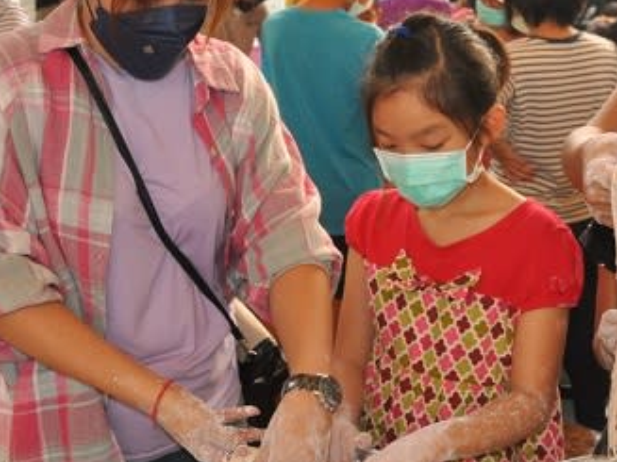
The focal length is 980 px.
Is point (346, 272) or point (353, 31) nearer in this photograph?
point (346, 272)

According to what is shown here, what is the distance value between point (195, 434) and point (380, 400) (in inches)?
19.2

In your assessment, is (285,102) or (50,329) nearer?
(50,329)

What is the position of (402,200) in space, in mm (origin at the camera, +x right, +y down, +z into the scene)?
(187, -60, 1943)

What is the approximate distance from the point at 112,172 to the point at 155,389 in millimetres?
357

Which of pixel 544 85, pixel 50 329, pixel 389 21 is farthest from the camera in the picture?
pixel 389 21

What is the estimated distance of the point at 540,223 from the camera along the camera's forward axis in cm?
178

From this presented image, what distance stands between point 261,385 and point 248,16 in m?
5.15

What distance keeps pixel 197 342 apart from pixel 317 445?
0.38 meters

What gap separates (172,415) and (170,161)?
429 mm

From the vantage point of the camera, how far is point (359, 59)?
3.68m

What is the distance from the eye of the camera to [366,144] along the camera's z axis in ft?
12.3

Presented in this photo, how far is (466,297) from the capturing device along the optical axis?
177 centimetres

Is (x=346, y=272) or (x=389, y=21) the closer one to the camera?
(x=346, y=272)

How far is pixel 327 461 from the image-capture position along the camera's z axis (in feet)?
4.91

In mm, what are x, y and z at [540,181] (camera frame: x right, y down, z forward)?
(875, -184, 3630)

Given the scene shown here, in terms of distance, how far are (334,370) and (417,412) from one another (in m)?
0.21

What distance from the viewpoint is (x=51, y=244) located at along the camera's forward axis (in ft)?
5.33

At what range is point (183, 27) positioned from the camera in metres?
1.57

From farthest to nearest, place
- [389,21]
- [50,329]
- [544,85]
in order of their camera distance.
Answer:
[389,21] → [544,85] → [50,329]

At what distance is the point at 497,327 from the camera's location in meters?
1.75

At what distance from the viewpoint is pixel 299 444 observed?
1434mm

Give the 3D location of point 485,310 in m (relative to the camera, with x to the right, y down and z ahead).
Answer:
(0.32, 0.14, 1.76)
